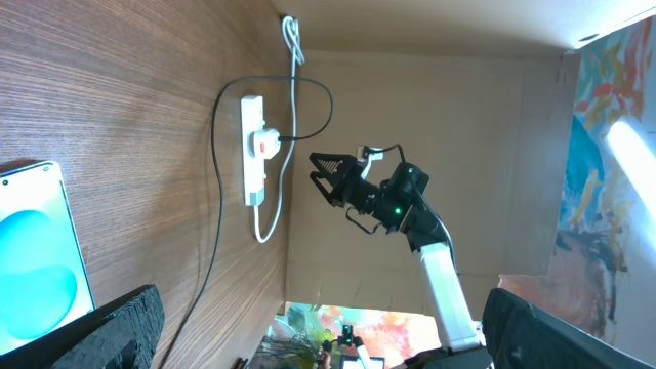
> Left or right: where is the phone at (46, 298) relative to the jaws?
Left.
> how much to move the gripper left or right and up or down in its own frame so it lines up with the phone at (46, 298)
Left: 19.8 centimeters; down: 10.1 centimeters.
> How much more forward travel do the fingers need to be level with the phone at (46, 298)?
Approx. 10.2 centimeters.
